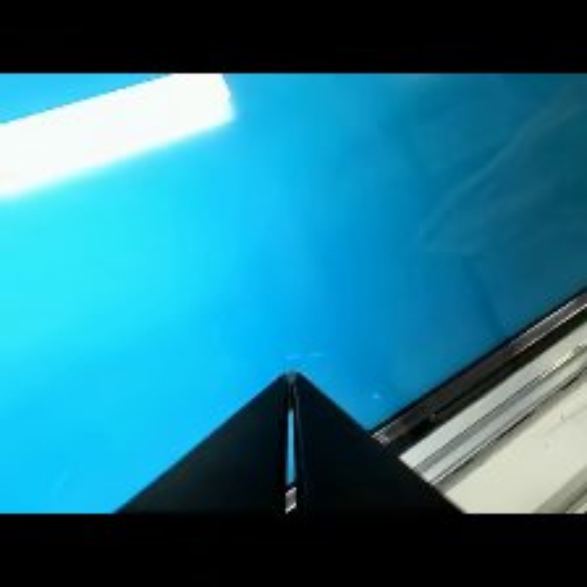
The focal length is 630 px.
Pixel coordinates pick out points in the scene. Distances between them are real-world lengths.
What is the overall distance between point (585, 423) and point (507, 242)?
181mm

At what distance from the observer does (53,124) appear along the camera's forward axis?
0.43 m

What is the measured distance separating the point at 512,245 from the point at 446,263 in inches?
3.00

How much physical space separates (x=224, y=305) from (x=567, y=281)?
33.9 centimetres

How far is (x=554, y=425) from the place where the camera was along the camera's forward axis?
55.9 centimetres

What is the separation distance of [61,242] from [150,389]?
0.12 metres

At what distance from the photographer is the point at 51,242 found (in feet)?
1.37

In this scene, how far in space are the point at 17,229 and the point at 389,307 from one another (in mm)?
283

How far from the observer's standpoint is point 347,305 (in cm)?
49.3

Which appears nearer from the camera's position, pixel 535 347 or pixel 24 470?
pixel 24 470

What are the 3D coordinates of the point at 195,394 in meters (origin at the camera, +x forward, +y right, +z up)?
(0.435, -0.054, -0.063)

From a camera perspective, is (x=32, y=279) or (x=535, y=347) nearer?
(x=32, y=279)

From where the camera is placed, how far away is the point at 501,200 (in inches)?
22.36

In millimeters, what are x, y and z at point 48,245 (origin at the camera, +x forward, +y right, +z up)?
(417, -149, 39)

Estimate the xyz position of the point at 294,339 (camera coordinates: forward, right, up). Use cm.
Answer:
(47.1, 1.6, -2.7)

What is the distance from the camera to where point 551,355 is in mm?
569

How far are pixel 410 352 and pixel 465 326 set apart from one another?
0.06m

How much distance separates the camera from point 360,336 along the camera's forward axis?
1.619ft

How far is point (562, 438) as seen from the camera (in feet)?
1.84

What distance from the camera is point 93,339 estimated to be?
1.369 feet

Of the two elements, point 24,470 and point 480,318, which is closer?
point 24,470
